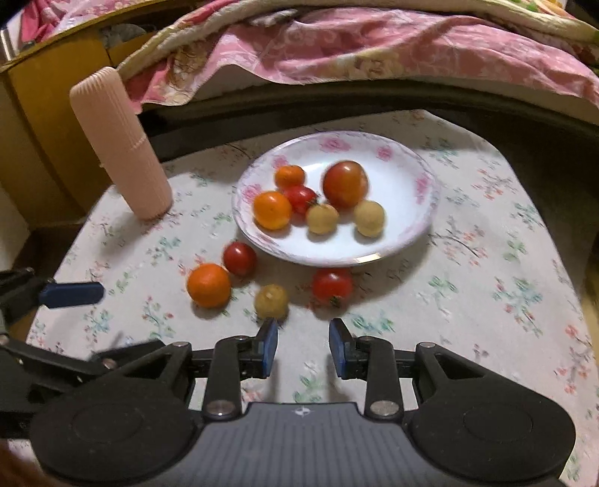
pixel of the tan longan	(271, 301)
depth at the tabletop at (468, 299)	185 mm.
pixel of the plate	(404, 239)
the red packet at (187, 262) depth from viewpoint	Not found.
